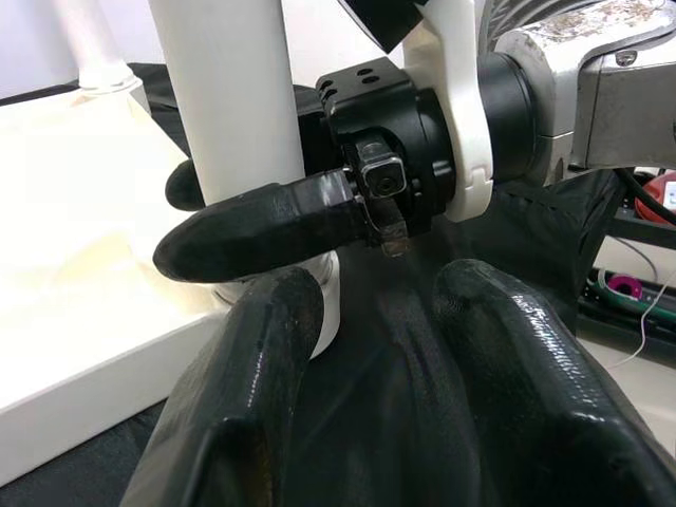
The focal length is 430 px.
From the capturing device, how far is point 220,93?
0.123m

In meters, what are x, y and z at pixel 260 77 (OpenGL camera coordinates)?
(-0.023, 0.051, -0.124)

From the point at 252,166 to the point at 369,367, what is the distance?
0.119m

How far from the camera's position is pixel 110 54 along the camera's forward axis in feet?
1.141

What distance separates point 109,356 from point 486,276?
5.65 inches

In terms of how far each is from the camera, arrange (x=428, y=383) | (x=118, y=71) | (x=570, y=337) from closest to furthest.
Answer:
(x=570, y=337) → (x=428, y=383) → (x=118, y=71)

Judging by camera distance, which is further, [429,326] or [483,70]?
[429,326]

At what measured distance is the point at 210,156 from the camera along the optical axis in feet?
0.440

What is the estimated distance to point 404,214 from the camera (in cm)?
14.1

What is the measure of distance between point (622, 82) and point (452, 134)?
5.6 cm

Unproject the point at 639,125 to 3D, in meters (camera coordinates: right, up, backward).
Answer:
(0.097, 0.041, -0.139)

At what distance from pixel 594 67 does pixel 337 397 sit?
0.532ft

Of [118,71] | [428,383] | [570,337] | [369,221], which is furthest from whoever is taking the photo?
[118,71]

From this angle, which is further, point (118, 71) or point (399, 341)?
point (118, 71)

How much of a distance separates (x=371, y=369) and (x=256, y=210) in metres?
0.116

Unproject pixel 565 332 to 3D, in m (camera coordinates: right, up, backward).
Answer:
(0.034, -0.012, -0.065)

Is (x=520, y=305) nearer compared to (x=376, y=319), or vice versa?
(x=520, y=305)

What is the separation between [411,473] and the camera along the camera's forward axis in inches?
6.75

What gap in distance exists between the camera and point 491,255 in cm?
26.2

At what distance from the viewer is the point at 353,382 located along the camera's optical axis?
0.204m

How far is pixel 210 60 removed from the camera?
11.9cm

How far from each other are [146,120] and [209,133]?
24.4 centimetres

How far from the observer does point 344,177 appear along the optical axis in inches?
4.99
